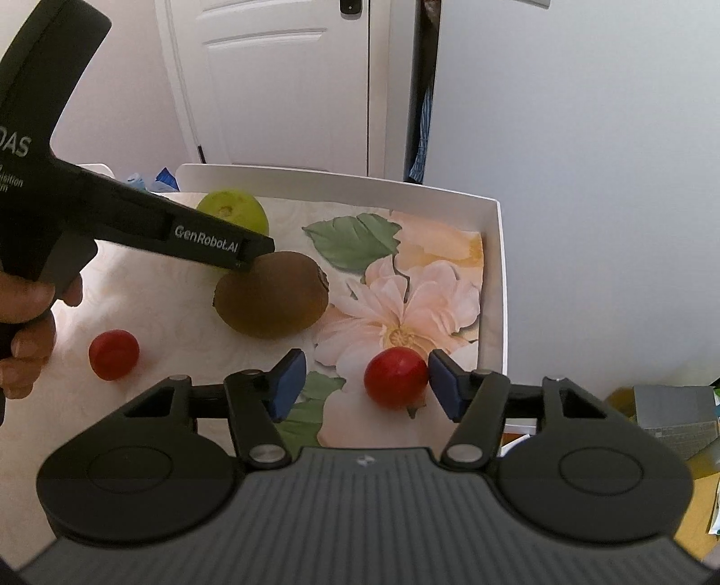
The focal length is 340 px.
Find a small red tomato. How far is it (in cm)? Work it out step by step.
Location: (396, 376)
Opposite edges: (373, 400), (419, 355)
Size in the image = √((419 - 373)² + (400 - 355)²) = 64 px
Actual size ≈ 3.0 cm
Distance = focal length × actual size / size in the image = 340 × 3.0 / 64 = 15.9 cm
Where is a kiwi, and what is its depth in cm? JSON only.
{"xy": [278, 297], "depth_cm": 17.0}
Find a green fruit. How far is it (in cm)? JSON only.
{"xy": [233, 206], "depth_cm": 19.8}
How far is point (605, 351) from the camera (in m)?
0.44
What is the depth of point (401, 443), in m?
0.15
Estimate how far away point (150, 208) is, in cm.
9.5
